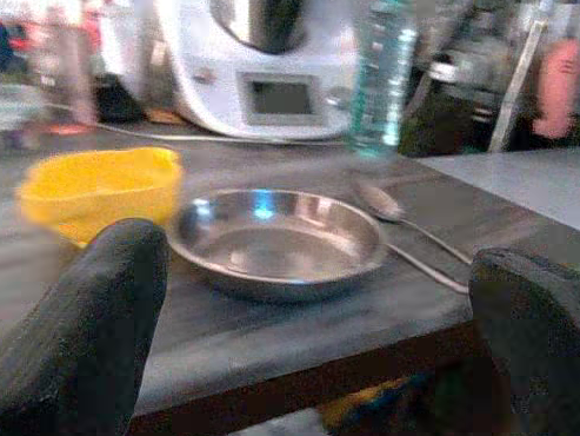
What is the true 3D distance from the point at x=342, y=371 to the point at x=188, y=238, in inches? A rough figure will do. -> 6 inches.
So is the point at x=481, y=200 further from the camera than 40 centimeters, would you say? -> Yes.
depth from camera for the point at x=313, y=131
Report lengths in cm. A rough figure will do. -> 69 centimeters.
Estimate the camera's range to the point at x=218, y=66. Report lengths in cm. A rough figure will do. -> 67 centimeters.
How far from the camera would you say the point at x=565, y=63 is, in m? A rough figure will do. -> 0.72 meters.
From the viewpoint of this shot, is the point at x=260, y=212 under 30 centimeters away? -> No.
